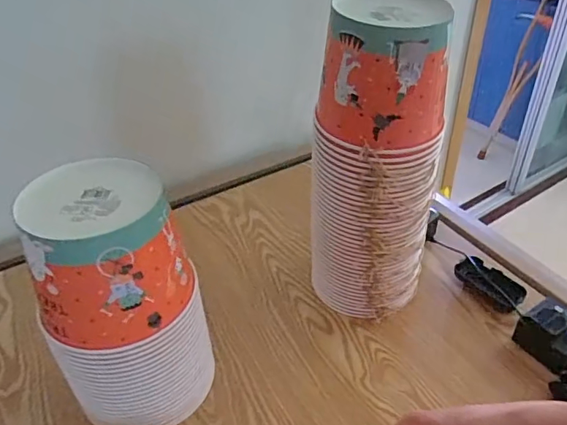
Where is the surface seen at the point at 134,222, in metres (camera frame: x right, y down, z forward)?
(-0.132, 0.009, 0.454)

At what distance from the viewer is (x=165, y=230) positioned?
488mm

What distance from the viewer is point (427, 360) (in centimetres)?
66.1

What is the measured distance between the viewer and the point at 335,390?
63.3 cm

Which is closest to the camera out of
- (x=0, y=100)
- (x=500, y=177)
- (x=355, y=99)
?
(x=355, y=99)

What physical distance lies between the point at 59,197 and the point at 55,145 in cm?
62.9

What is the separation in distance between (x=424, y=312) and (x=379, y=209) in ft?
0.739

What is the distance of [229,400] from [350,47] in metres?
0.447

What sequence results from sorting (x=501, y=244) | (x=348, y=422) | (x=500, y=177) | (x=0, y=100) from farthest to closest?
(x=500, y=177) > (x=0, y=100) > (x=501, y=244) > (x=348, y=422)

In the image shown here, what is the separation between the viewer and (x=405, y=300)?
0.715 metres

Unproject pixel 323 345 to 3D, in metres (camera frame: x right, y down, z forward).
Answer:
(0.057, 0.187, 0.690)

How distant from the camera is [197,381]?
61.3 centimetres

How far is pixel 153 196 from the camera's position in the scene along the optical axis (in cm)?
48.2

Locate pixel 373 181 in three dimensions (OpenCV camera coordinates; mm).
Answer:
(105, -36, 562)

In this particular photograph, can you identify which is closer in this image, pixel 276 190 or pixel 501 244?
pixel 501 244

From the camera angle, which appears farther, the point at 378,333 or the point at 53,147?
the point at 53,147

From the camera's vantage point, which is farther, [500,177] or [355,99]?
[500,177]

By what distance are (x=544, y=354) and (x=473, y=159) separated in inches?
76.46

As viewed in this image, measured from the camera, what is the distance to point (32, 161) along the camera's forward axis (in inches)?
41.52

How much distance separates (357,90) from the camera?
51.3 cm

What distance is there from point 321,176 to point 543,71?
1.893 metres

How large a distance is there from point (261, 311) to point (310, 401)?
0.162 m

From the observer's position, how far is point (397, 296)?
27.53 inches
